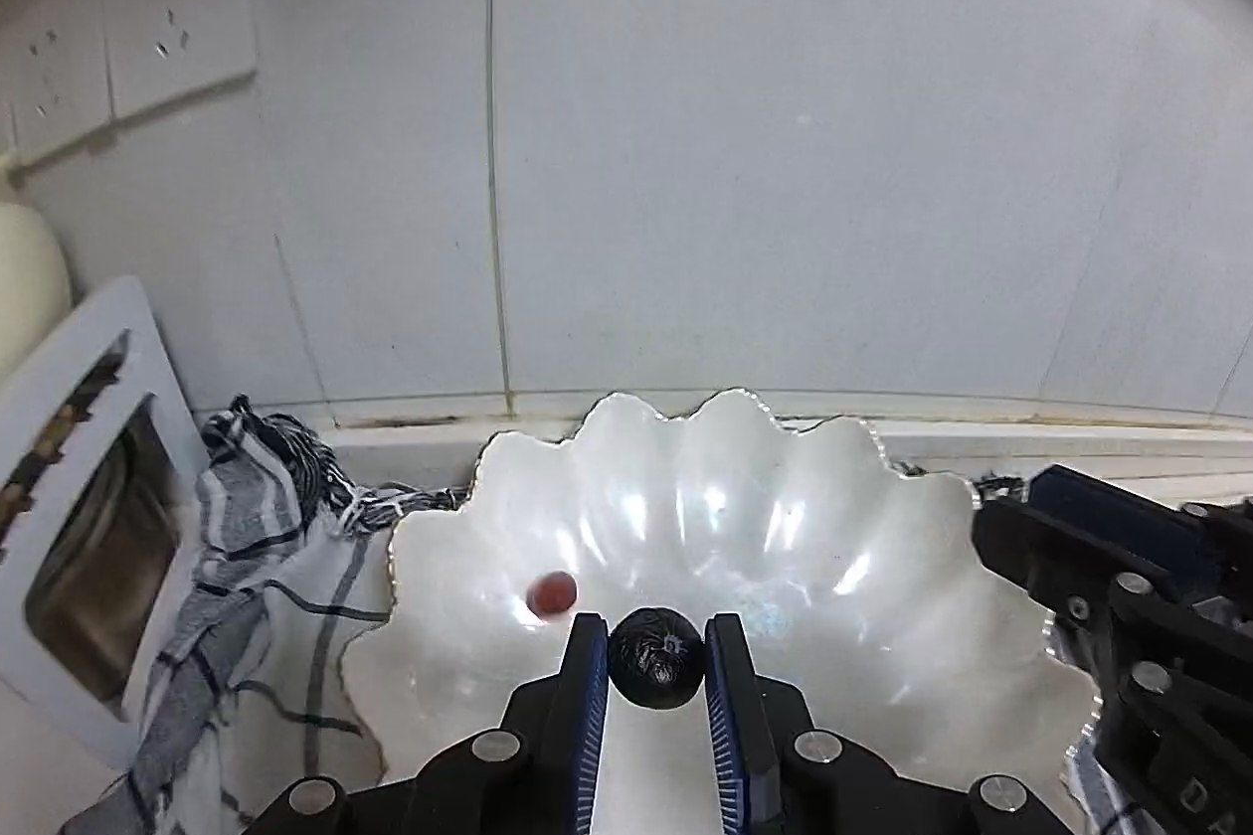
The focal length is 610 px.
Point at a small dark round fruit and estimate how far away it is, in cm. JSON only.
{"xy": [653, 663], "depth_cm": 11.2}
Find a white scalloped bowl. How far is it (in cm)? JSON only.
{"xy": [763, 517], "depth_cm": 31.3}
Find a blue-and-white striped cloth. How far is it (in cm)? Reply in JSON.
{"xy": [266, 577], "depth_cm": 26.1}
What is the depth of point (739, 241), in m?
0.272
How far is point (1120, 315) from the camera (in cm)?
31.2
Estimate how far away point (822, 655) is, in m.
0.273
